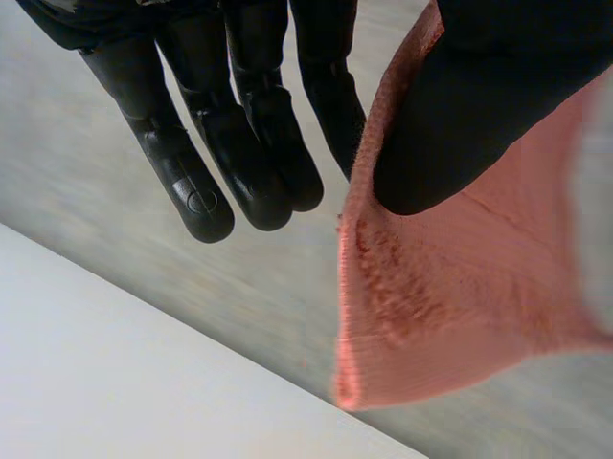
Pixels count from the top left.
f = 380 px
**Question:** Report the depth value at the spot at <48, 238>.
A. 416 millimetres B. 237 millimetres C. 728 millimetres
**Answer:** C

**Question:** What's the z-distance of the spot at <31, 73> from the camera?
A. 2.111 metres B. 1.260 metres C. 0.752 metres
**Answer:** C

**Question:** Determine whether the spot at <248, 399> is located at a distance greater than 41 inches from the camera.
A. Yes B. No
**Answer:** B

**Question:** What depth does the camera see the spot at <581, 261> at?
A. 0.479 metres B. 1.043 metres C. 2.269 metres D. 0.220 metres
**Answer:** A

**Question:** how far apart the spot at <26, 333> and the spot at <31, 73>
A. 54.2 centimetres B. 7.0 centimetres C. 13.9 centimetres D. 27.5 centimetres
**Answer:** A

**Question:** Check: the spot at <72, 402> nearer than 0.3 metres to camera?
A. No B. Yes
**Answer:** A

